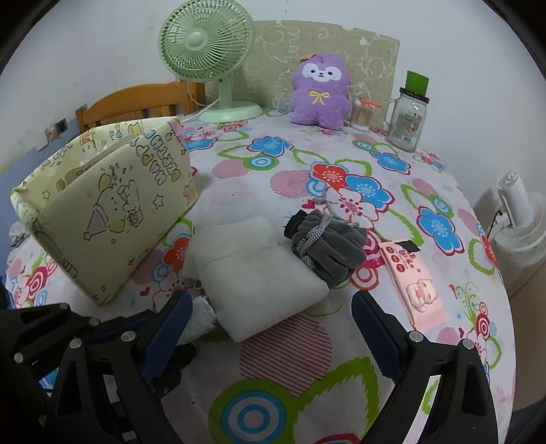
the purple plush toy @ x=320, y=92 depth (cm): 37
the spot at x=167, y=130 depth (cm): 14
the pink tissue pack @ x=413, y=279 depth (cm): 14
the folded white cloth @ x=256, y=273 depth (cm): 13
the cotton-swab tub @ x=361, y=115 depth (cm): 41
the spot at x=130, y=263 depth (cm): 14
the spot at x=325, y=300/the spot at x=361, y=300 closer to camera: spot at x=361, y=300
